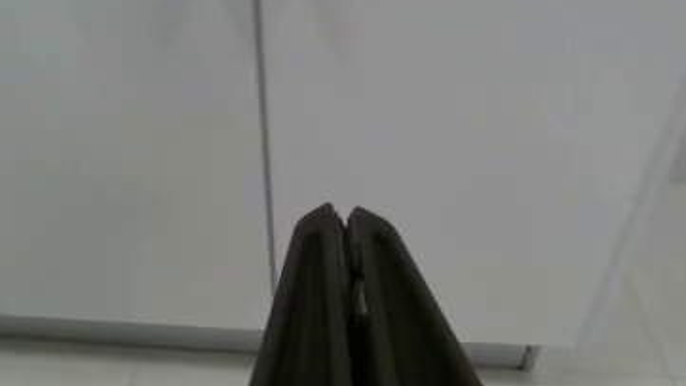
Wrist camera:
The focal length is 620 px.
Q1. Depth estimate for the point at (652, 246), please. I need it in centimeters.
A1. about 110.0 cm

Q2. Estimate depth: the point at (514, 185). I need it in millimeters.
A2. about 678 mm

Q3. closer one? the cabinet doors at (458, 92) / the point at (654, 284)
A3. the cabinet doors at (458, 92)

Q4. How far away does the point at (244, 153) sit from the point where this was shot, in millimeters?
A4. about 658 mm

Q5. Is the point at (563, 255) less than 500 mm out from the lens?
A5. nope

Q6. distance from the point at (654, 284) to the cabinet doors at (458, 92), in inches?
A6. about 24.5 in

